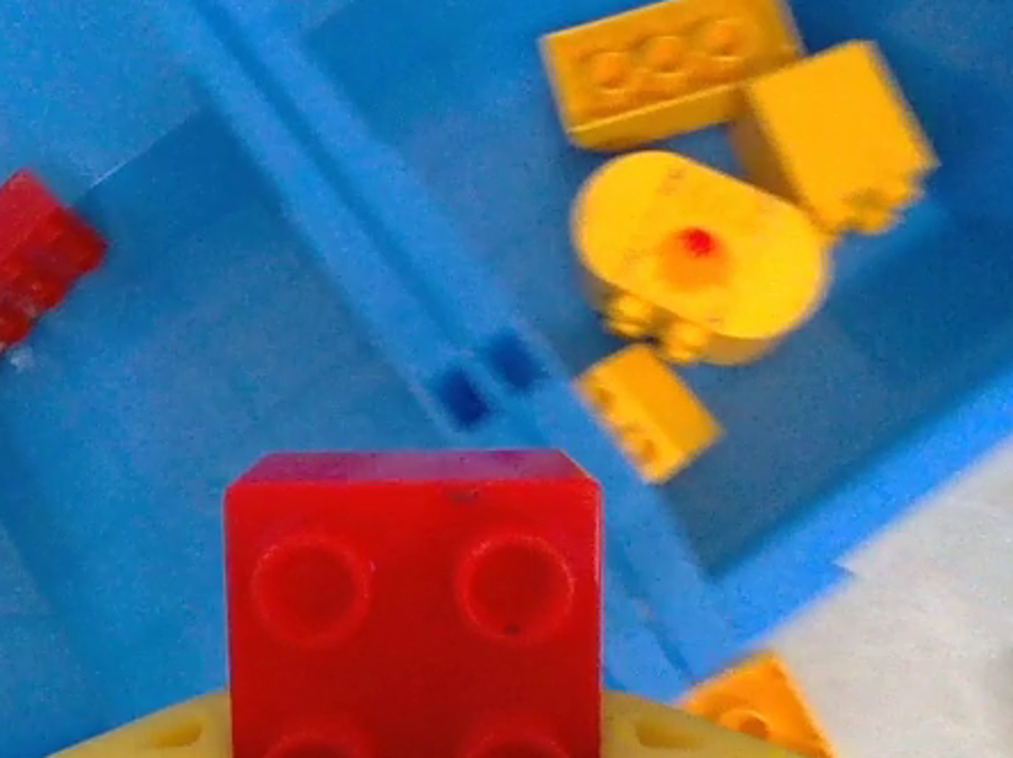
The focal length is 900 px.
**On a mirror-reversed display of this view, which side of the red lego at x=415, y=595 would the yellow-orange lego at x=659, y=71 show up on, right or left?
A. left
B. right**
A

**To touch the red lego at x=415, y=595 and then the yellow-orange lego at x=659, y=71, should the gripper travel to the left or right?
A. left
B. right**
B

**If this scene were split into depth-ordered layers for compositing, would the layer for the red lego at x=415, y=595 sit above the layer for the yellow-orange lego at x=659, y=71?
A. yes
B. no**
A

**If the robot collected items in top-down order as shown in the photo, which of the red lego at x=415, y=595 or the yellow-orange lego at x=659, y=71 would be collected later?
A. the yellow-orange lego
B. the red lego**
B

